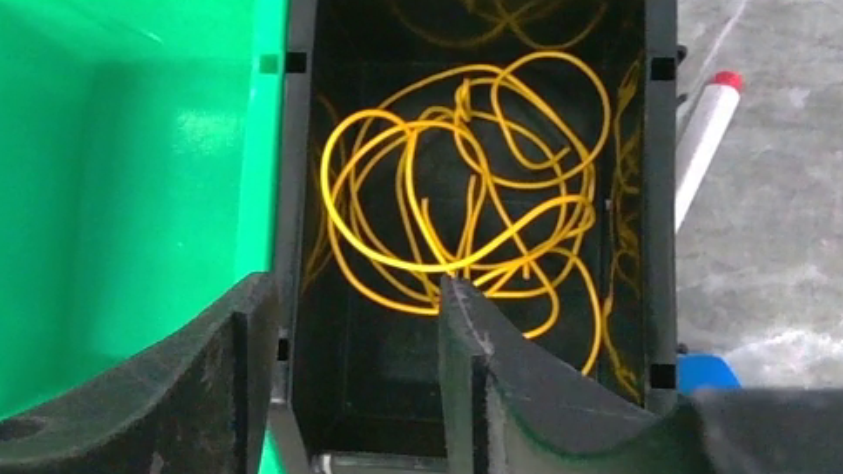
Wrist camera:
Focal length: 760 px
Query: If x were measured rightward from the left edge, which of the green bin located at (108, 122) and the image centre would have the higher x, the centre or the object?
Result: the centre
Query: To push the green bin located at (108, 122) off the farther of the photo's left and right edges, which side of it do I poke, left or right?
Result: left
